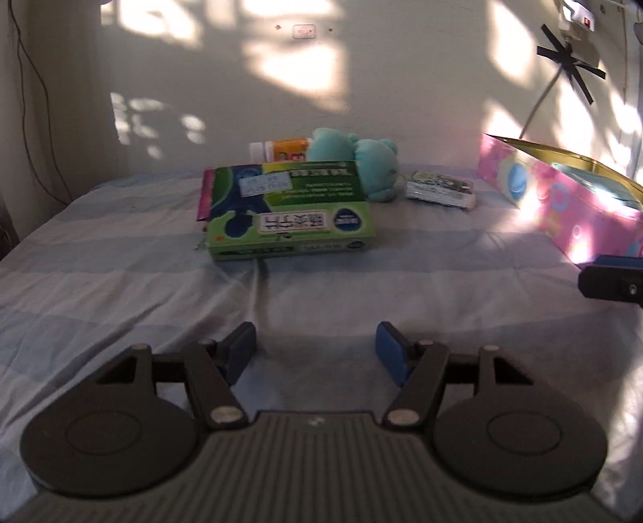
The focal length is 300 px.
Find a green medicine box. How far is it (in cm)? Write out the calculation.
Position in the image: (289, 207)
Endpoints: (209, 214), (367, 203)
Size in pixels = √((367 − 209)² + (214 − 203)²) = 158 px
Real size ≈ 12.6 cm
Depth = focal length × real size / size in pixels = 300 × 12.6 / 158 = 23.9 cm
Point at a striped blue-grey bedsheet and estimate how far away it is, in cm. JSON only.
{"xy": [117, 273], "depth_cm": 22.8}
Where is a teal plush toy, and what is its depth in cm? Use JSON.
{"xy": [376, 157], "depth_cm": 31.5}
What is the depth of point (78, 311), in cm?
18.6
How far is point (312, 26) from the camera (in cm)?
35.5
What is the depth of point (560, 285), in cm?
19.2
